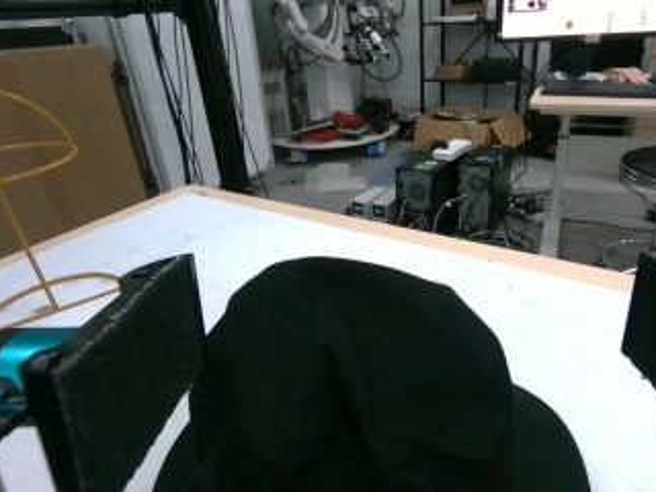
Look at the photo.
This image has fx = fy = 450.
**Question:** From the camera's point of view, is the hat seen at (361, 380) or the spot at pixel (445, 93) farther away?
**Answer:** the spot at pixel (445, 93)

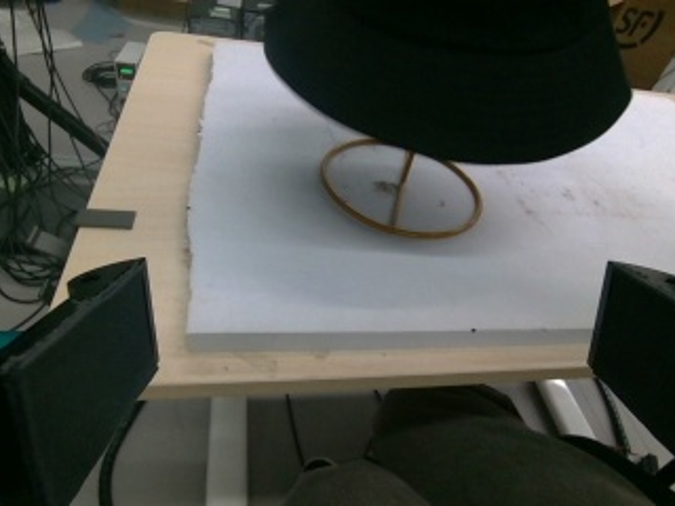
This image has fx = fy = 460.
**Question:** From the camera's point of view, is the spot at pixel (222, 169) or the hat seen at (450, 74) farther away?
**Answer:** the spot at pixel (222, 169)

